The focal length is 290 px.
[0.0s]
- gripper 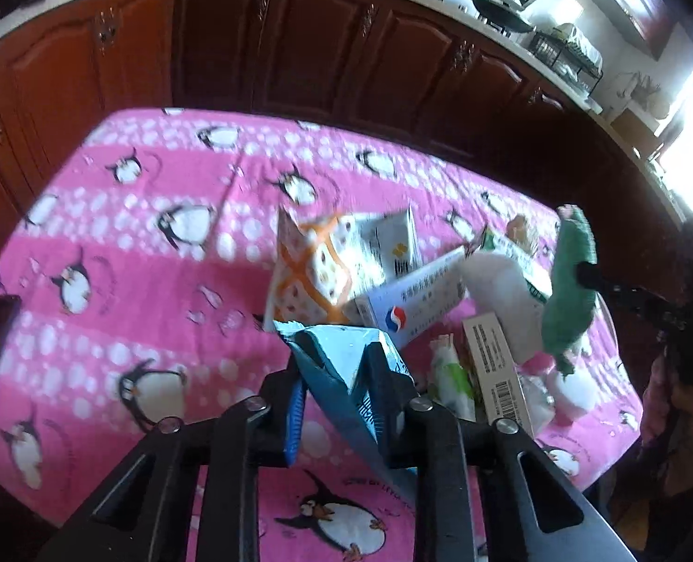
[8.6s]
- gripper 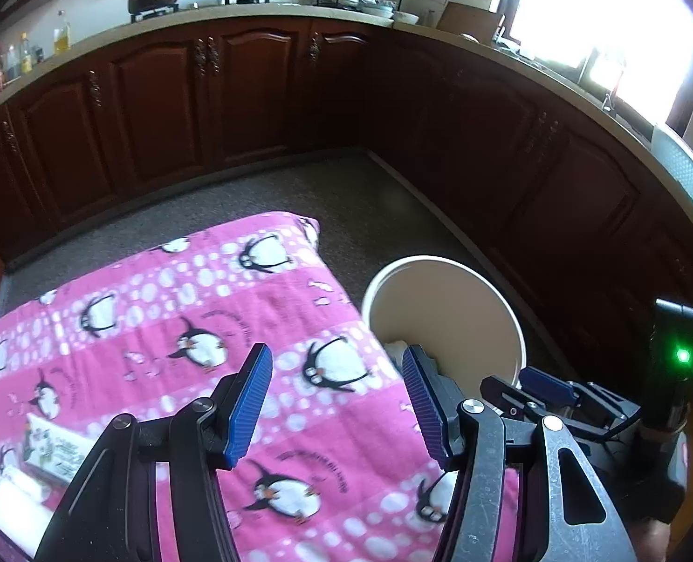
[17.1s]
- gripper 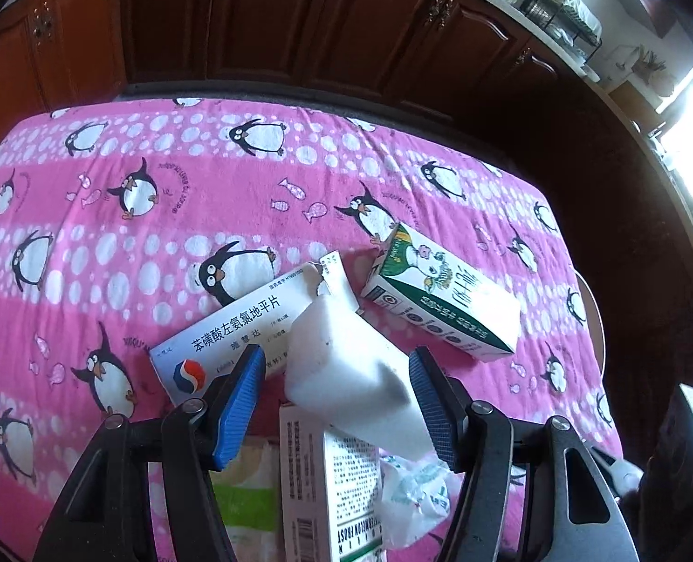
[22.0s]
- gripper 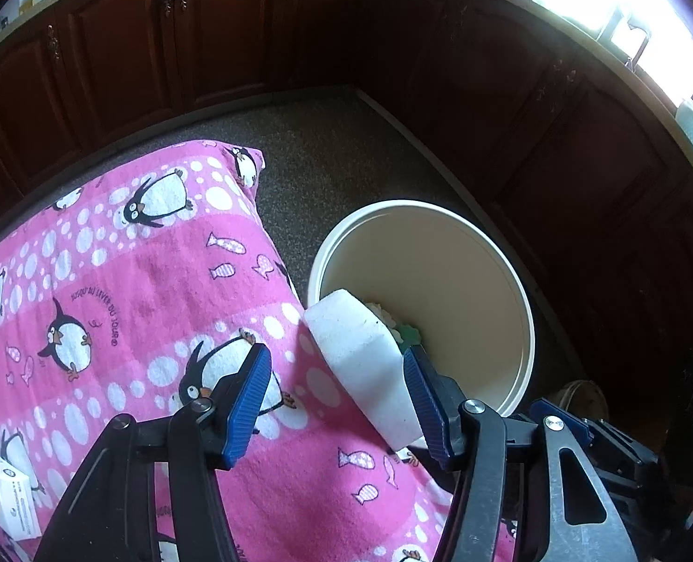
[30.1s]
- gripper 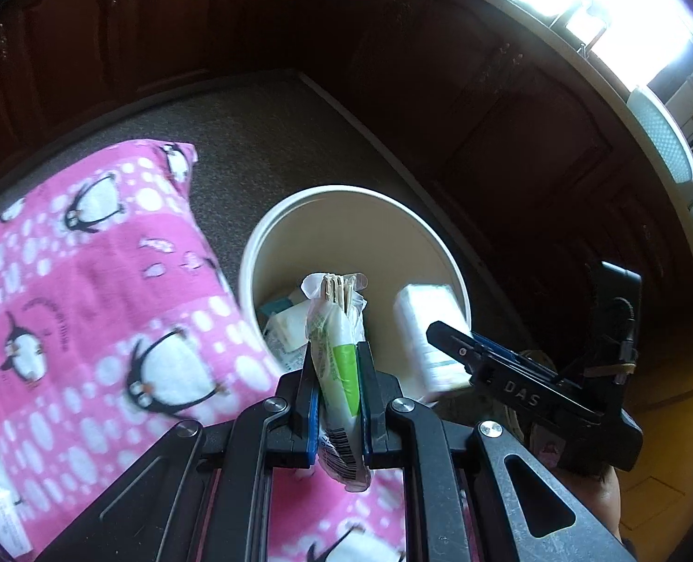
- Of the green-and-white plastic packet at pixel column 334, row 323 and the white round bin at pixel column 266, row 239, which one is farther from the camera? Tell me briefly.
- The white round bin, it's more distant.
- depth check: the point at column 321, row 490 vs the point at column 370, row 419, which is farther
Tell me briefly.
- The point at column 321, row 490 is farther.
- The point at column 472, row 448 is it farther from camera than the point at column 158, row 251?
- No
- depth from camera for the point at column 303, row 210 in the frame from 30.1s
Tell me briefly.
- 0.319 m, roughly.
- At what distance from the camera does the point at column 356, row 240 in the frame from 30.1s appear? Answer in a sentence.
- The point at column 356, row 240 in the frame from 30.1s sits about 0.408 m away.
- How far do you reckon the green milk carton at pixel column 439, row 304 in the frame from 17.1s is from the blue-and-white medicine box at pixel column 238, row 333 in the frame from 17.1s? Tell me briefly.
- 0.121 m
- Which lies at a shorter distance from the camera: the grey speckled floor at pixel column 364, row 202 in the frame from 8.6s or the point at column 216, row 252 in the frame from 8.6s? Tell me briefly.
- The point at column 216, row 252 in the frame from 8.6s.
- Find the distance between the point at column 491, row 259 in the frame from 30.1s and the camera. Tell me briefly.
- Approximately 0.934 m.
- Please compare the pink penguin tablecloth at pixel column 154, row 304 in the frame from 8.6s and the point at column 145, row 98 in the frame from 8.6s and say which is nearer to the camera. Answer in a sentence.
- I'd say the pink penguin tablecloth at pixel column 154, row 304 in the frame from 8.6s.
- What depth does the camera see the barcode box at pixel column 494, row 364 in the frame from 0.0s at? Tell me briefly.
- It's about 0.170 m away.
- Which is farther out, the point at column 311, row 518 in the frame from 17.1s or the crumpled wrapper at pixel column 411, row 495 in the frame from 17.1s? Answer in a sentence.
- The farther one is the crumpled wrapper at pixel column 411, row 495 in the frame from 17.1s.
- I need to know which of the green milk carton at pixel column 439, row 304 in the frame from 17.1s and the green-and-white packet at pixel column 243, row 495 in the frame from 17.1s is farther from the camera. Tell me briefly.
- The green milk carton is more distant.
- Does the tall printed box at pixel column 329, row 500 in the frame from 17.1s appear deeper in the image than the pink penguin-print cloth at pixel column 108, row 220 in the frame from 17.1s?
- No
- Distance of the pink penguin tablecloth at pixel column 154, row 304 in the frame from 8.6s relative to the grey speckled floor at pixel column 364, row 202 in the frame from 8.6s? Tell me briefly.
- Looks like 1.123 m.
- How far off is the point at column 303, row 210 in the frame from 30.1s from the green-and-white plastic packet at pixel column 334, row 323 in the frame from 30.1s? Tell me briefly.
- 0.246 m
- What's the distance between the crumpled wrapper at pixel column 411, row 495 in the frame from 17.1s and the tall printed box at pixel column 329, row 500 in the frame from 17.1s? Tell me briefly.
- It comes to 0.046 m.
